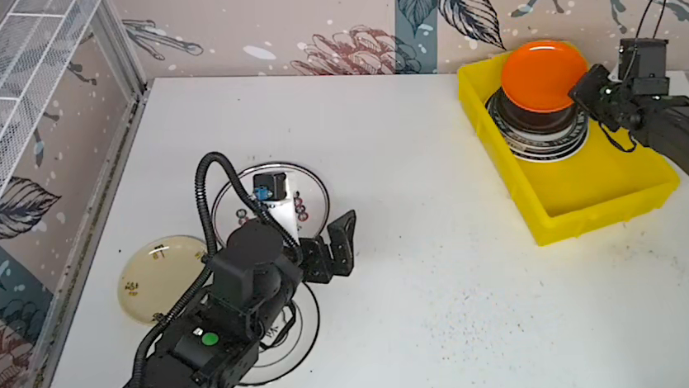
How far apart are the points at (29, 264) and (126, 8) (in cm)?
50.2
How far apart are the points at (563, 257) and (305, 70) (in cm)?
65.0
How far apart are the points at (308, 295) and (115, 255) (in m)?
0.34
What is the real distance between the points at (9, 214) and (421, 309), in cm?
63.5
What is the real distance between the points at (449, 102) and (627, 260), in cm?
45.5
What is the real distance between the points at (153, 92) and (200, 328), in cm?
77.3
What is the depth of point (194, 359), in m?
0.57
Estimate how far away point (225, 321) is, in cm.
60.9
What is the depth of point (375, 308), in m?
0.92
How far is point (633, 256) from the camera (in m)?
0.99
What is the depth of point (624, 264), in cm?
98.2
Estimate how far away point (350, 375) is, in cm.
85.5
